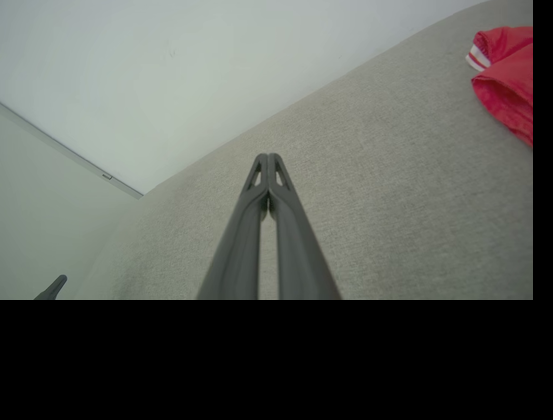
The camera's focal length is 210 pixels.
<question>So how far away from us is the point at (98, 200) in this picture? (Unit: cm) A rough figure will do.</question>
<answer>85cm</answer>
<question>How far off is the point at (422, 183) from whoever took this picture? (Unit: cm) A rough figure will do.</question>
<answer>18cm</answer>
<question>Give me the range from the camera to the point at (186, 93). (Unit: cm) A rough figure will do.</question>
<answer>65cm</answer>
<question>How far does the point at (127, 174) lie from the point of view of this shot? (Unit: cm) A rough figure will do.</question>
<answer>91cm</answer>
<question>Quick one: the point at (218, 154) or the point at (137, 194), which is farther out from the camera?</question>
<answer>the point at (137, 194)</answer>
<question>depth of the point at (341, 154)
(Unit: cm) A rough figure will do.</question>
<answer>25cm</answer>
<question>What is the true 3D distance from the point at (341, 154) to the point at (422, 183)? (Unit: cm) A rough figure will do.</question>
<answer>9cm</answer>
